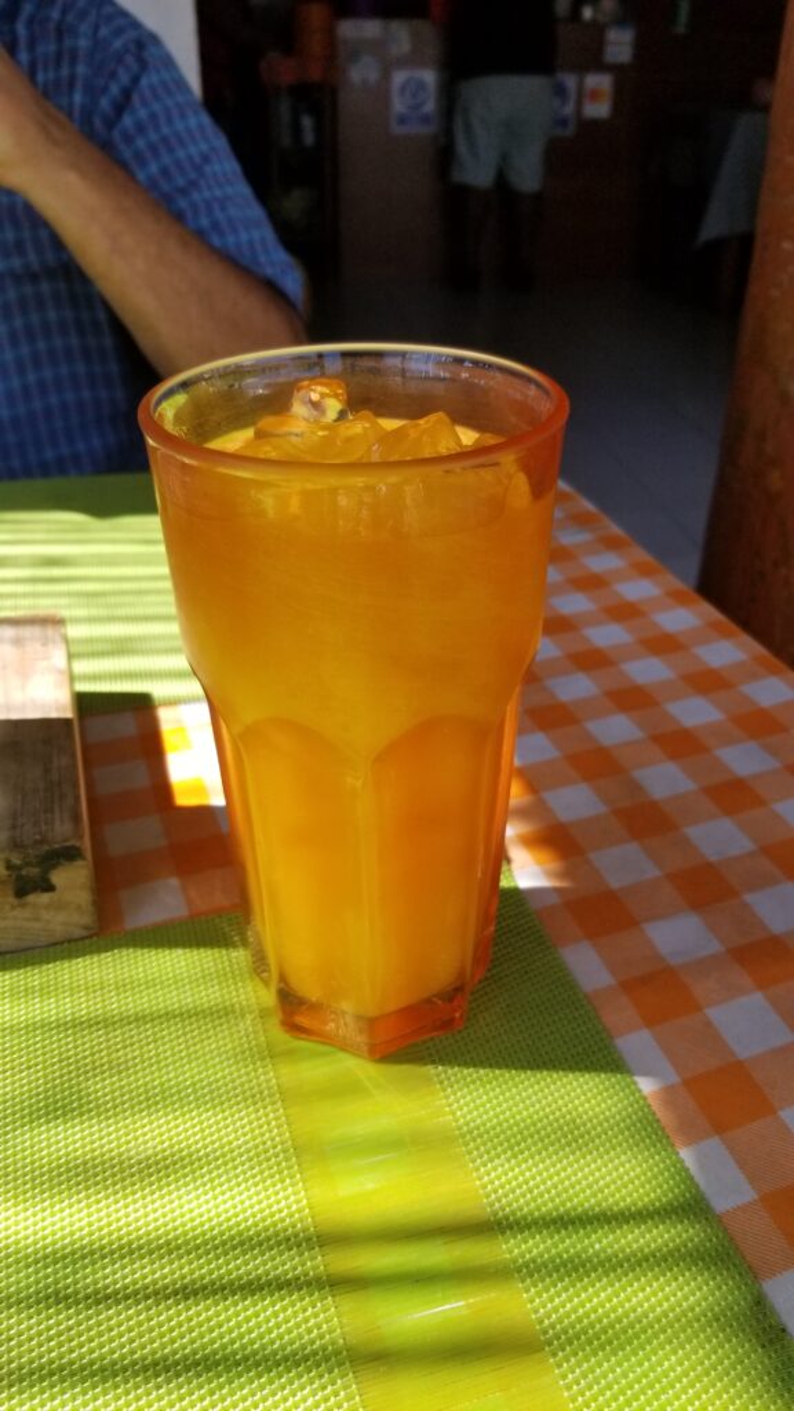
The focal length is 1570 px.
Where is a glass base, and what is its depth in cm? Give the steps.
Pixel: (372, 1027)
Edge pixels: (281, 1023), (465, 1018)
Span in the image = sqrt((465 - 281)^2 + (1023 - 1018)^2) = 184 px
True span: about 4.3 cm
Distance = focal length * true span / span in the image = 1570 * 4.3 / 184 = 36.7 cm
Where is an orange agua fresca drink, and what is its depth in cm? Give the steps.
Pixel: (361, 655)
Edge pixels: (350, 350), (379, 1056)
Span in the image = sqrt((379 - 350)^2 + (1056 - 350)^2) = 707 px
True span: about 15.9 cm
Distance = focal length * true span / span in the image = 1570 * 15.9 / 707 = 35.3 cm
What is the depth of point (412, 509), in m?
0.326
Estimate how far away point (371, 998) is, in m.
0.371
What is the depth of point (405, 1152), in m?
0.346
